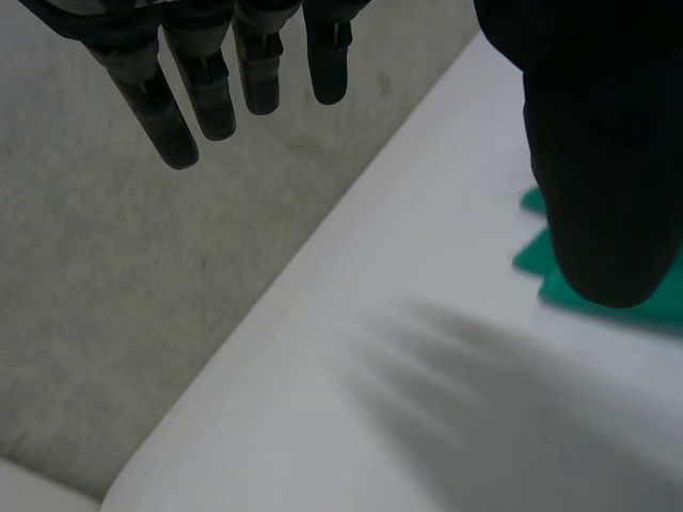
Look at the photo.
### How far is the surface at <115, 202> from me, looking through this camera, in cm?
Around 57 centimetres

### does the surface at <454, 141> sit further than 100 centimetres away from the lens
No

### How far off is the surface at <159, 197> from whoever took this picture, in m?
Around 0.60 metres

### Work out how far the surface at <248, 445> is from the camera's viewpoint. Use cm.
Around 39 centimetres

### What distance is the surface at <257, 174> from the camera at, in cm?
Around 64 centimetres

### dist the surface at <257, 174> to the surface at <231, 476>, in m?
Around 0.42 metres

